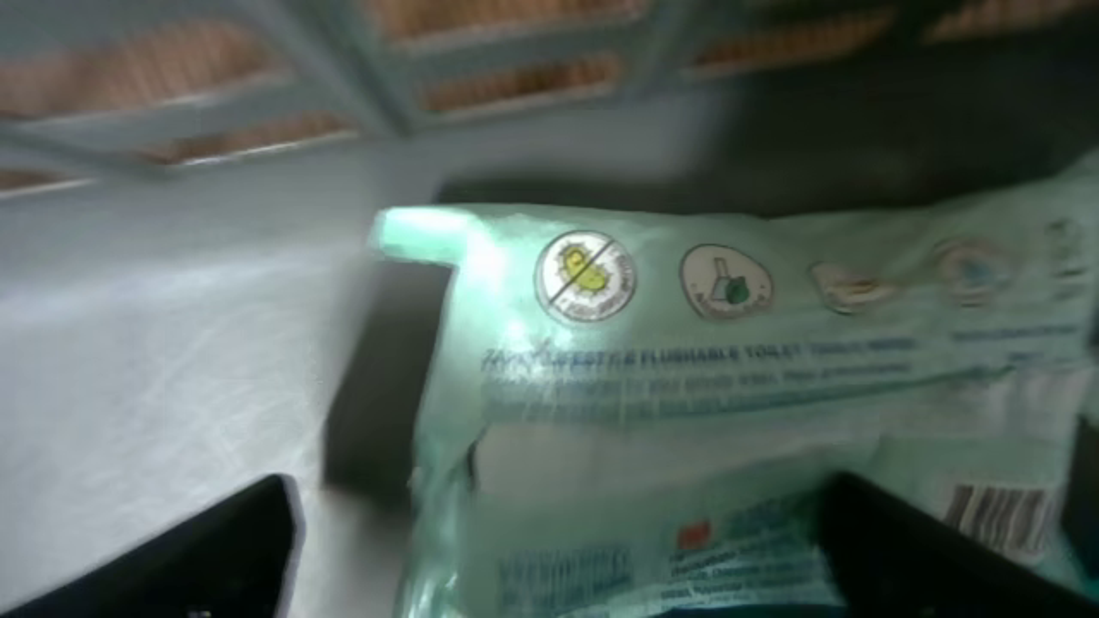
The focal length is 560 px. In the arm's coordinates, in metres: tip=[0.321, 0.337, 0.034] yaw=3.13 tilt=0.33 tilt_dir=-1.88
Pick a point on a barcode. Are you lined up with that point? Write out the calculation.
Barcode: pixel (1005, 515)
Where the gripper would land: (548, 506)
Offset right in the picture ≈ 0.075 m
Offset up in the picture ≈ 0.001 m
Picture right, in the arm's axes = (cos(yaw), sin(yaw)) = (cos(3.13), sin(3.13)) = (-1.000, 0.012)
Picture up, in the arm's axes = (-sin(yaw), cos(yaw)) = (-0.012, -1.000)
Move = offset right · picture right + offset up · picture up = 0.075 · (-1.000, 0.012) + 0.001 · (-0.012, -1.000) = (-0.075, 0.000) m
Goal = tip + move = (0.321, 0.337) + (-0.075, 0.000) = (0.246, 0.337) m
Distance to move = √((-0.075)² + 0.000²) = 0.075 m
Lined up (within 0.02 m)? 0.075 ≥ 0.02, so no
